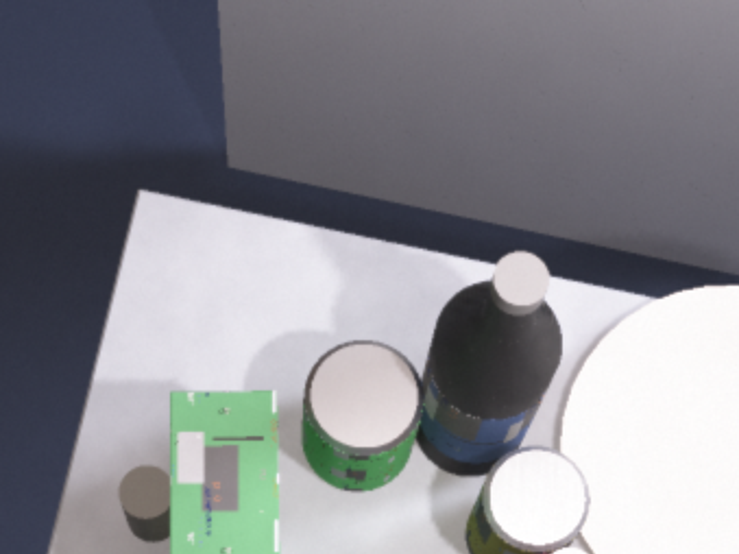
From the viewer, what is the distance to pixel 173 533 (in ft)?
3.82

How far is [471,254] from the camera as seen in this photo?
2046mm

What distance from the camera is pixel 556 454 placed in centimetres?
122.6

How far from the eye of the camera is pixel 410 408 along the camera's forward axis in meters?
1.24

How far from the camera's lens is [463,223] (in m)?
2.06

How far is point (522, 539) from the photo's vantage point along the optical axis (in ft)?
3.96

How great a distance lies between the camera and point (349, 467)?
50.01 inches

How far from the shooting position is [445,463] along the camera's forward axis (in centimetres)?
132.6

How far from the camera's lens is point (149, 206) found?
54.90 inches
